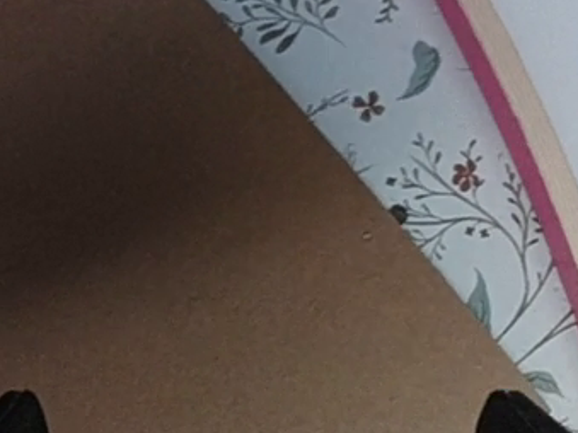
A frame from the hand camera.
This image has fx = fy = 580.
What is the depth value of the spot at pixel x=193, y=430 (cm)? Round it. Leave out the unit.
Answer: 22
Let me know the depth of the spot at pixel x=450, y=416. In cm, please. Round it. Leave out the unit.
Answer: 23
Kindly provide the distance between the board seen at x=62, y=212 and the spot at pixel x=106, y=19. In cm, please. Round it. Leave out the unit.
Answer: 8
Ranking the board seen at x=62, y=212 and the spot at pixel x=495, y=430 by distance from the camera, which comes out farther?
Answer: board seen at x=62, y=212
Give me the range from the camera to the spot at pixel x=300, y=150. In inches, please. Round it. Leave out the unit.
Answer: 9
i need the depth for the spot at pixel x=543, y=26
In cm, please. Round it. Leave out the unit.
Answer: 23
